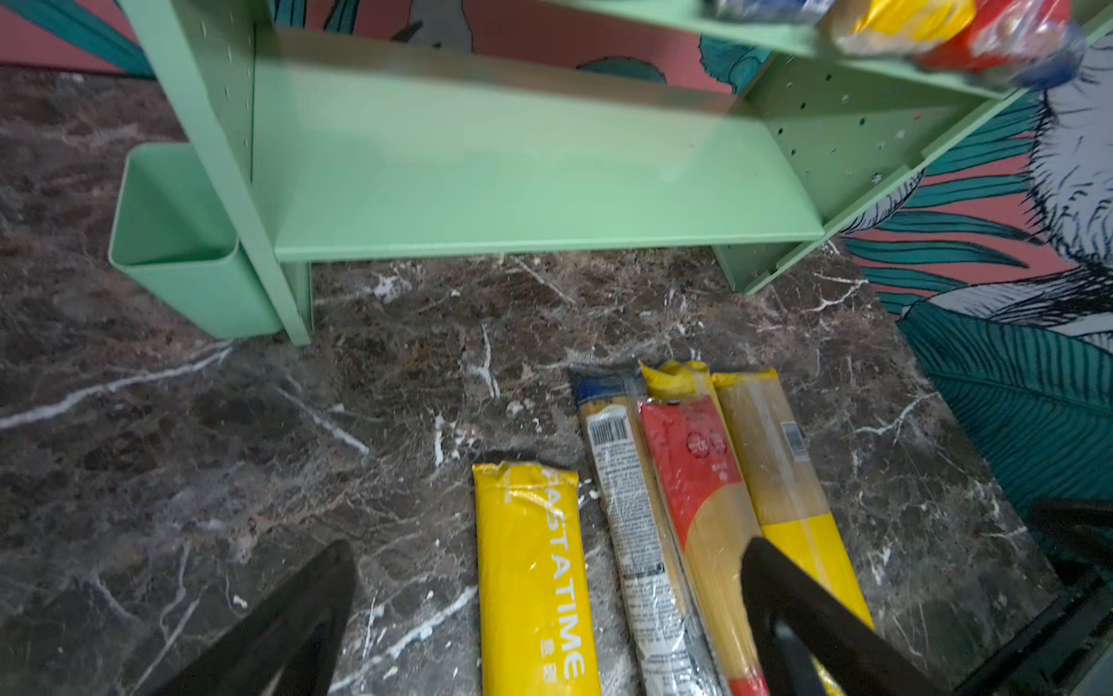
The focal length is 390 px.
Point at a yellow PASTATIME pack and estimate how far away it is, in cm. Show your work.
Position in the image: (535, 607)
Edges: (479, 582), (585, 577)
Apparent span = √((585 - 479)² + (582 - 577)²) = 106 px
True span ≈ 7.8 cm
Distance from the camera = focal length · true span / apparent span = 390 · 7.8 / 106 = 28.7 cm
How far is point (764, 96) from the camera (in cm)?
45.6
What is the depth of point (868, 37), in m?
0.182
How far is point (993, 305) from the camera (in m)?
0.549
